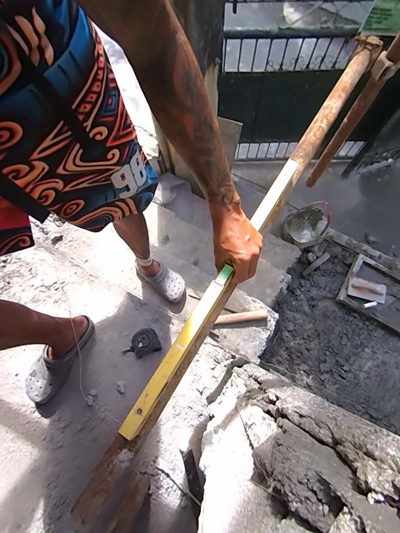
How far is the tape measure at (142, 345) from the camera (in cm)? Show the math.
Opposite edges: (122, 352), (158, 337)
Physical size ~ 13.1 cm
Size in pixels = sqrt((158 - 122)**2 + (352 - 337)**2) = 39 px
Focal length ~ 240 px
Depth = focal length * physical size / size in pixels = 240 * 13.1 / 39 = 80.6 cm
